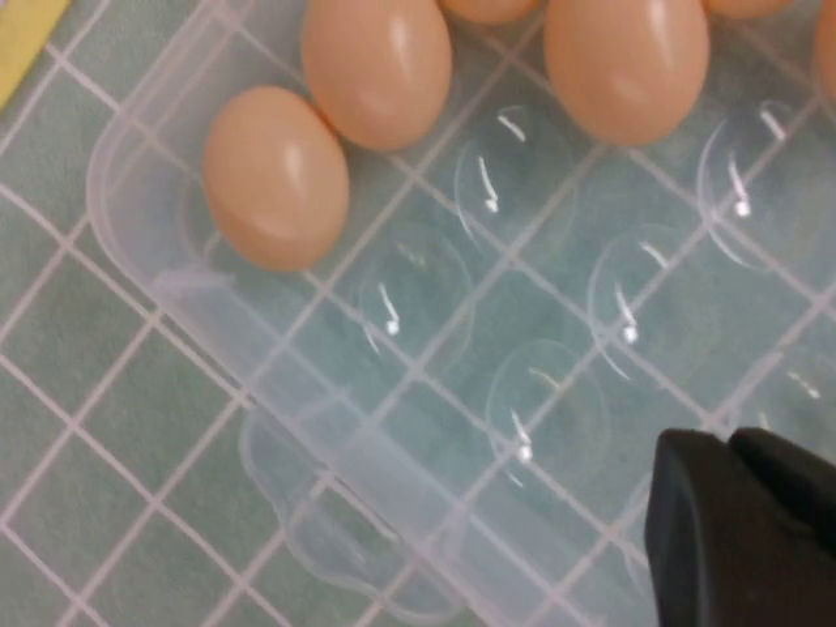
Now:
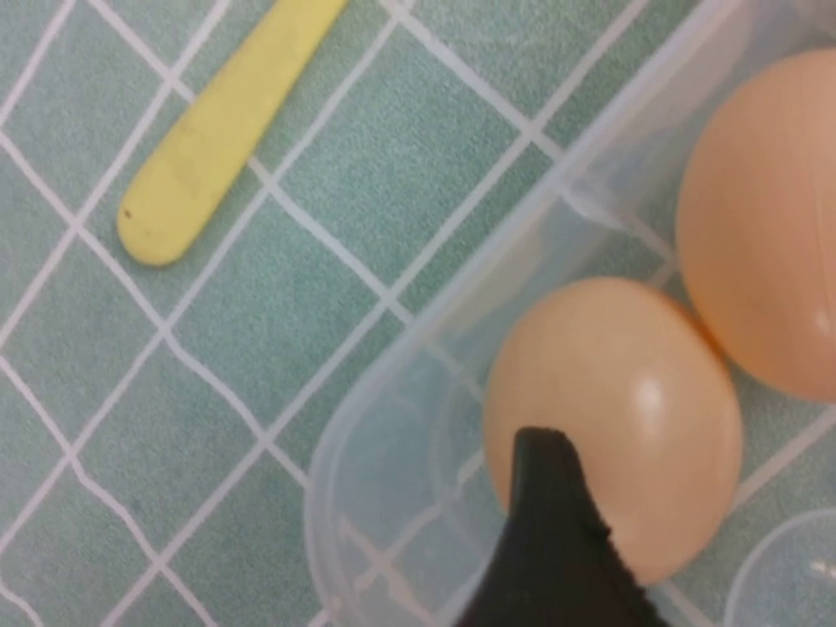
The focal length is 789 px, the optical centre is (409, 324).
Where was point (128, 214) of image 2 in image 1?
out of view
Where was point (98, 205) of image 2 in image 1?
out of view
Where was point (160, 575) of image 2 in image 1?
out of view
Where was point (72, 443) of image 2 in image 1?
out of view
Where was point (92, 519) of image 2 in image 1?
out of view
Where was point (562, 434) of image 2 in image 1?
on the gripper
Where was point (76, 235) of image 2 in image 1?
out of view
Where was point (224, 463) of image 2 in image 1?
[35, 266]
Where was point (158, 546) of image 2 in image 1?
out of view
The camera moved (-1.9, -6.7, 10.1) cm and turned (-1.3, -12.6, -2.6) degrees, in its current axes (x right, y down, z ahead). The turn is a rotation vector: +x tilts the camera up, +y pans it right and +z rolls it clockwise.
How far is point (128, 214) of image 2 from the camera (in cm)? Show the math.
Same point in image 1: out of view, so can't triangulate
Estimated depth ≈ 20.2 cm
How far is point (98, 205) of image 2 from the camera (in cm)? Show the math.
Same point in image 1: out of view, so can't triangulate
Estimated depth ≈ 21.6 cm
